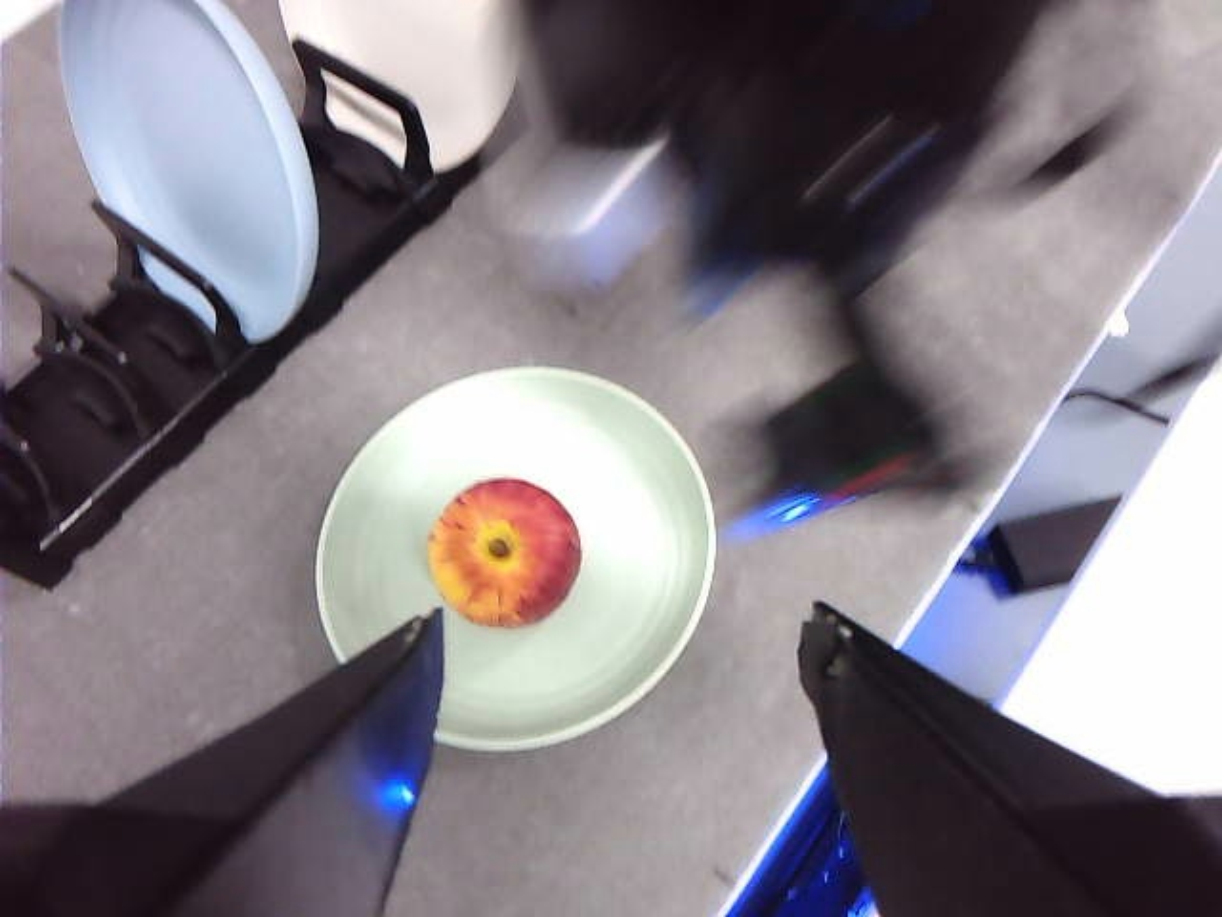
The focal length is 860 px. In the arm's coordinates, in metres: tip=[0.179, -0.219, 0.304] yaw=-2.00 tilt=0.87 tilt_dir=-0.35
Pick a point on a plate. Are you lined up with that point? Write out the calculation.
Plate: at (531, 686)
Spot straight below the gripper: (688, 837)
Offset right in the picture ~ -0.072 m
Offset up in the picture ~ 0.067 m
Picture right, in the arm's axes = (cos(yaw), sin(yaw)) = (cos(-2.00), sin(-2.00)) = (-0.416, -0.909)
Picture up, in the arm's axes = (-sin(yaw), cos(yaw)) = (0.909, -0.416)
Move = offset right * picture right + offset up * picture up = -0.072 * (-0.416, -0.909) + 0.067 * (0.909, -0.416) = (0.091, 0.038) m
Target = tip + move = (0.179, -0.219) + (0.091, 0.038) = (0.270, -0.181) m
Distance to move = sqrt(0.091**2 + 0.038**2) = 0.099 m
Lined up (within 0.02 m)? 0.099 >= 0.02, so no
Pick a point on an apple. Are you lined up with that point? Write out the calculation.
Apple: at (503, 543)
Spot straight below the gripper: (688, 837)
Offset right in the picture ~ -0.075 m
Offset up in the picture ~ 0.113 m
Picture right, in the arm's axes = (cos(yaw), sin(yaw)) = (cos(-2.00), sin(-2.00)) = (-0.416, -0.909)
Picture up, in the arm's axes = (-sin(yaw), cos(yaw)) = (0.909, -0.416)
Move = offset right * picture right + offset up * picture up = -0.075 * (-0.416, -0.909) + 0.113 * (0.909, -0.416) = (0.134, 0.021) m
Target = tip + move = (0.179, -0.219) + (0.134, 0.021) = (0.313, -0.198) m
Distance to move = sqrt(0.134**2 + 0.021**2) = 0.136 m
Lined up (within 0.02 m)? 0.136 >= 0.02, so no
